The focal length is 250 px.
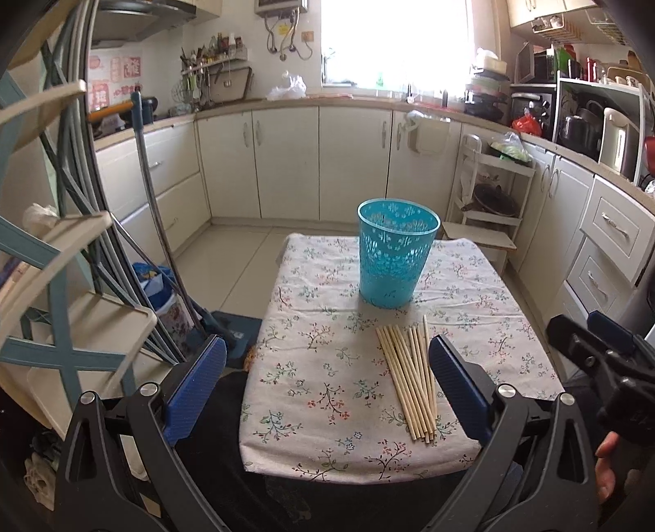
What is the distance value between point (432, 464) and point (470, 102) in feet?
6.166

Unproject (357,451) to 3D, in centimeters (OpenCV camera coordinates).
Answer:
(3.7, 21.5, 23.4)

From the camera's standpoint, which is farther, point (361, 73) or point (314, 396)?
point (361, 73)

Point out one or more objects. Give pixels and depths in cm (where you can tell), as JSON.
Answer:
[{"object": "shelving rack", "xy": [49, 262]}, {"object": "mop handle", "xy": [152, 197], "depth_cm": 42.9}, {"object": "floral cloth", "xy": [328, 368], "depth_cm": 33.8}, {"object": "teal perforated basket", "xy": [397, 264], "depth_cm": 37.4}]

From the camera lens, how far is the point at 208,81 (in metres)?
1.335

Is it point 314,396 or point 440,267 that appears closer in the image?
point 314,396

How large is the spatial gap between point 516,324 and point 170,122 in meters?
1.590

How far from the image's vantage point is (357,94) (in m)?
1.466

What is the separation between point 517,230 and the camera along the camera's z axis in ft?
3.487

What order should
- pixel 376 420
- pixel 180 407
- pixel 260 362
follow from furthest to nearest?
pixel 260 362 > pixel 376 420 > pixel 180 407

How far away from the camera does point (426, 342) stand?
1.213 ft

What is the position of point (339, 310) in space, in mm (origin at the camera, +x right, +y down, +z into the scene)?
(23, 78, 436)

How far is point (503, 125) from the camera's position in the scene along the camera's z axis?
3.930 ft

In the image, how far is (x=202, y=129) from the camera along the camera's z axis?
122.0 centimetres

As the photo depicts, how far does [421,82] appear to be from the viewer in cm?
133.5

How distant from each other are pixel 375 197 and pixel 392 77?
0.963 metres

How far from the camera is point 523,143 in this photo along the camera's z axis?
0.928m

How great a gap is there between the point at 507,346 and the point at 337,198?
1208 millimetres
